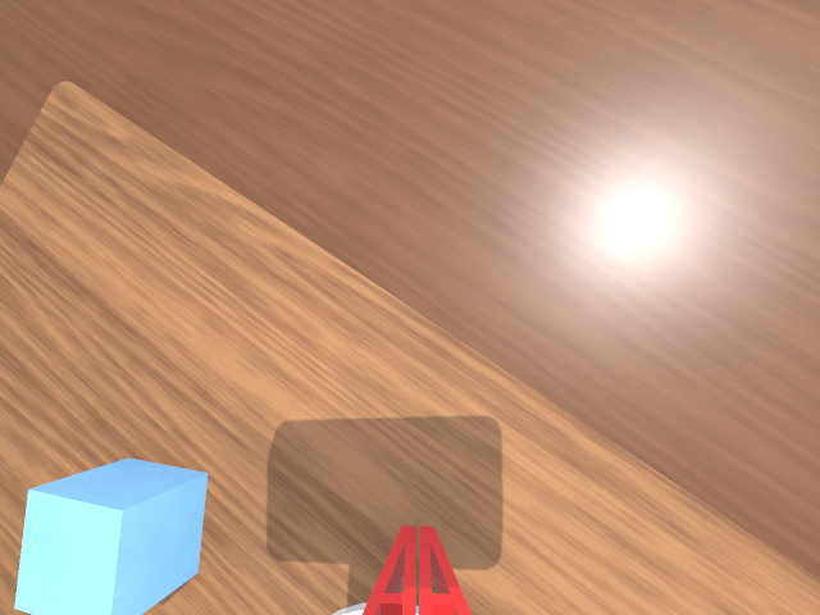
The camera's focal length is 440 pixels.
offset from gripper axis to the point at column 378, row 399:
1.4 cm left; 4.0 cm up.
hand lateral shift for the block:
9.1 cm left.
claw alignment to the point at column 259, row 214:
6.1 cm left; 10.3 cm up.
jaw tip to the point at column 49, row 441 distance:
16.1 cm.
